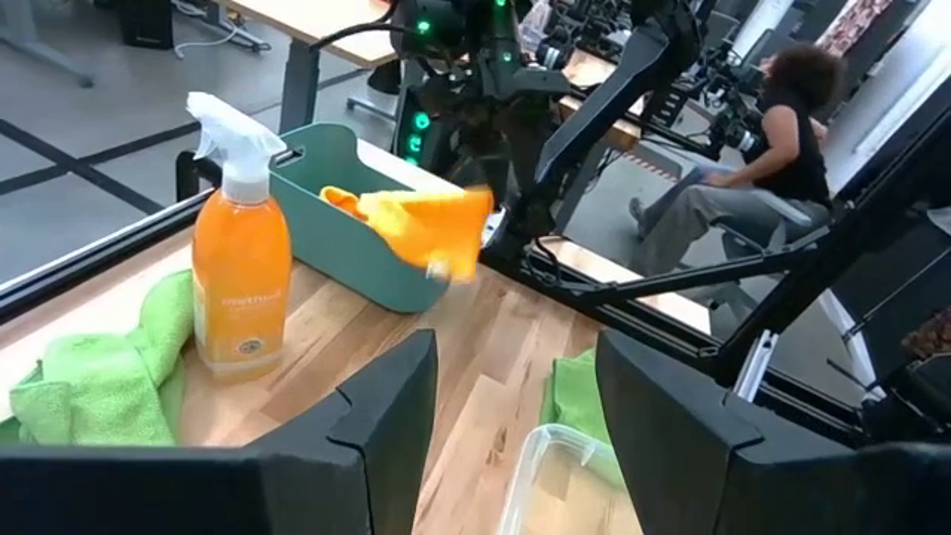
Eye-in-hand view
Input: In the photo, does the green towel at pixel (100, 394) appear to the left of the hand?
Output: yes
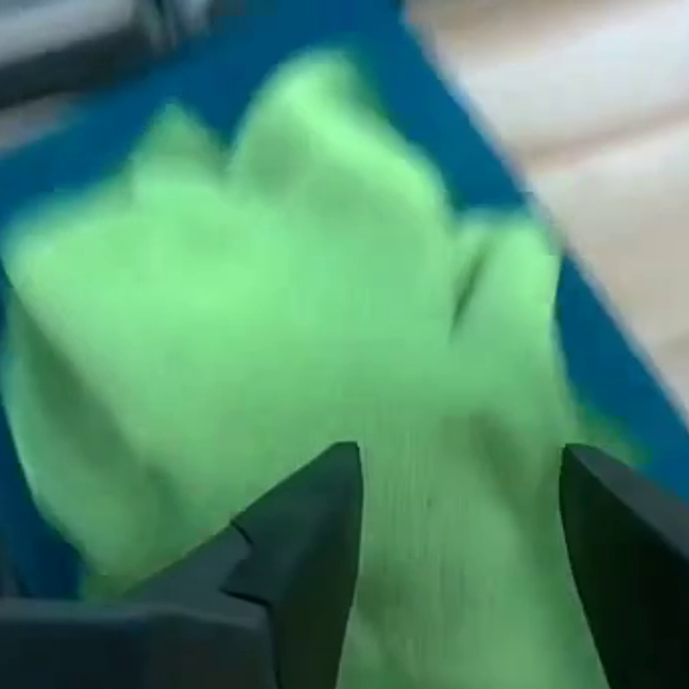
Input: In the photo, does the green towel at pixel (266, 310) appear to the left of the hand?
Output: yes
